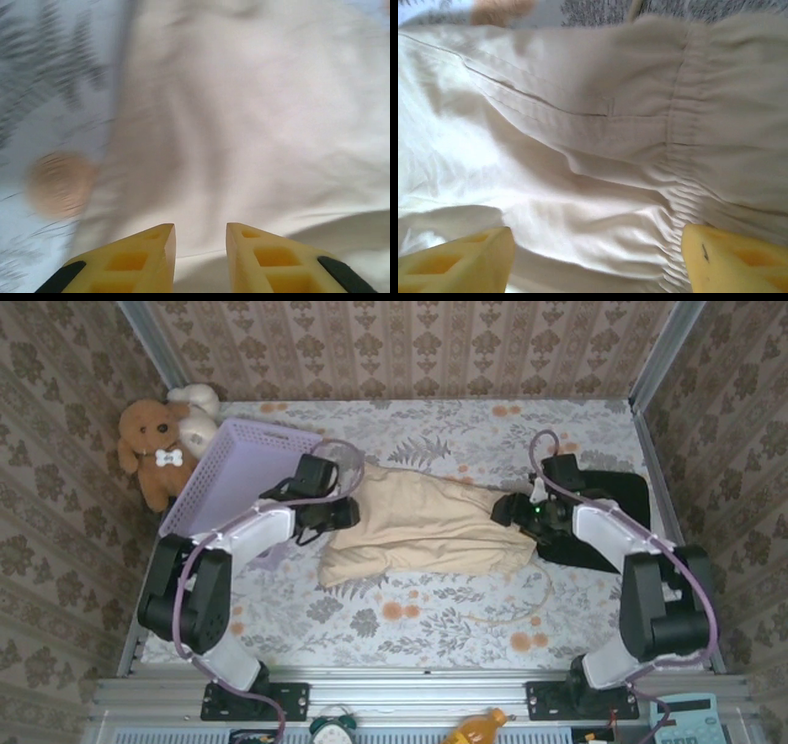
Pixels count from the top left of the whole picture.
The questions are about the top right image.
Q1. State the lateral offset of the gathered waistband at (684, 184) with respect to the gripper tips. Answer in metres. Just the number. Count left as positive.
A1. -0.04

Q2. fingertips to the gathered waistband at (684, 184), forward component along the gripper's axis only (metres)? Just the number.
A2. 0.02

